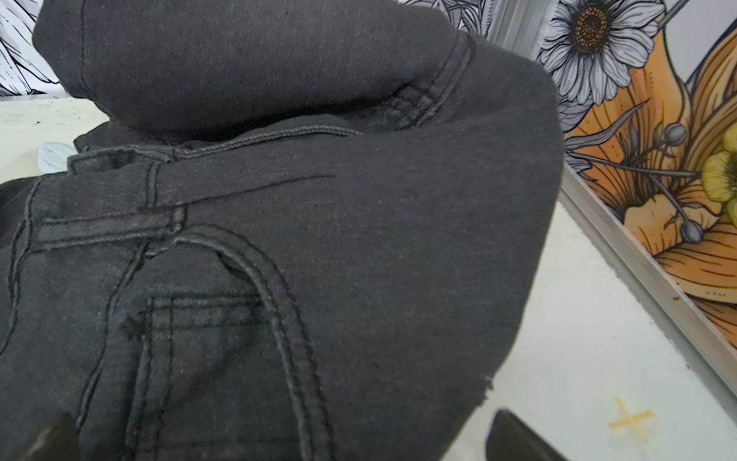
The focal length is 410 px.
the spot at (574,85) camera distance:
417 millimeters
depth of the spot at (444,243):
150 millimeters
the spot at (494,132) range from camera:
177 millimeters
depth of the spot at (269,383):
122 millimeters
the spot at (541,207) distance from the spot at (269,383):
111 millimeters
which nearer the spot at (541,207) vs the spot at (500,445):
the spot at (500,445)
